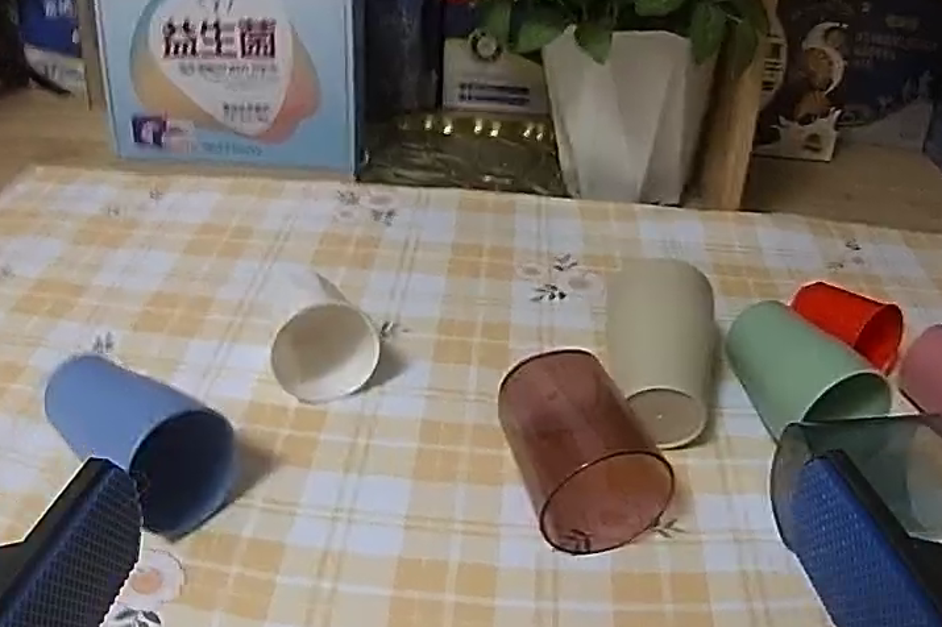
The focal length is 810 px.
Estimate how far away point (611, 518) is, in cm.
37.3
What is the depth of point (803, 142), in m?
0.89
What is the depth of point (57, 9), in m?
0.96
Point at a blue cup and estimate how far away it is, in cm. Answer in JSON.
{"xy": [111, 412], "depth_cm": 36.6}
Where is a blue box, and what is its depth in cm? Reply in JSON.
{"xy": [228, 38], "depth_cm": 76.4}
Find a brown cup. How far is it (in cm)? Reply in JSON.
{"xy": [594, 472], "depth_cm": 35.5}
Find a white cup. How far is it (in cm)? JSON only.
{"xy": [323, 353], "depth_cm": 48.6}
